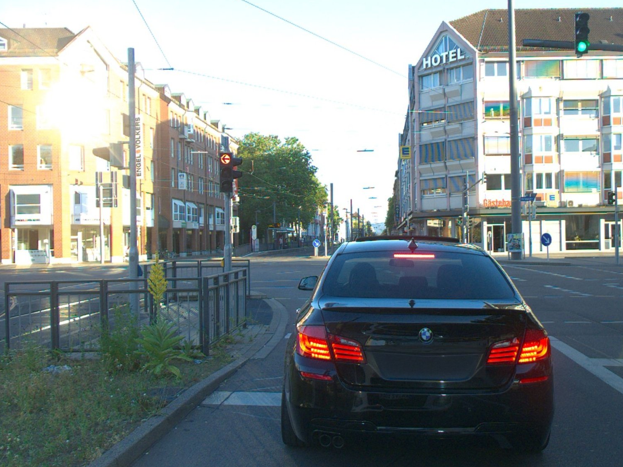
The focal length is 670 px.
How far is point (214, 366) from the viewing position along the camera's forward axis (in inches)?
305

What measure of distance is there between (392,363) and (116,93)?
62.2 meters

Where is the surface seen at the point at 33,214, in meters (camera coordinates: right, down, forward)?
(-23.37, -1.49, 58.29)

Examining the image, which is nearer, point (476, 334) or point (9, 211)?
point (476, 334)

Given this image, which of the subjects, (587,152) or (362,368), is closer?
(362,368)

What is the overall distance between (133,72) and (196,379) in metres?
6.39

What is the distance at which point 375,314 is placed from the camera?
395 cm

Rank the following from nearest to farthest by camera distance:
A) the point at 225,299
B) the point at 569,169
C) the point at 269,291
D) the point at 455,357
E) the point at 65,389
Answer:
the point at 455,357 → the point at 65,389 → the point at 225,299 → the point at 269,291 → the point at 569,169

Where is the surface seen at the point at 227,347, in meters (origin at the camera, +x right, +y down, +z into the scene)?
(-1.08, 1.41, 8.78)

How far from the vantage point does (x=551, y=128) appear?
184 ft

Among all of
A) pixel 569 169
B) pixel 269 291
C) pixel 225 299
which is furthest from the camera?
pixel 569 169

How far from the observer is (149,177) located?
229 feet

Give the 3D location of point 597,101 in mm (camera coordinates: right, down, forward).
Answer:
(24502, -10770, 56267)

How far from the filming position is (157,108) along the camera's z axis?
75.8 meters

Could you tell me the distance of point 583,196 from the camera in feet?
185

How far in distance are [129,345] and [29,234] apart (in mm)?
61122

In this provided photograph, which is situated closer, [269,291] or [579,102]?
[269,291]

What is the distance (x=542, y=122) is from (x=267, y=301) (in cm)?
4657

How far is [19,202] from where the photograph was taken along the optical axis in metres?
57.9

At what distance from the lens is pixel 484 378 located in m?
3.87

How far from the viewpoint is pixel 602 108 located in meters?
56.5

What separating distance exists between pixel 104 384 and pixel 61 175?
2193 inches

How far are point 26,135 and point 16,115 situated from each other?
3589 mm
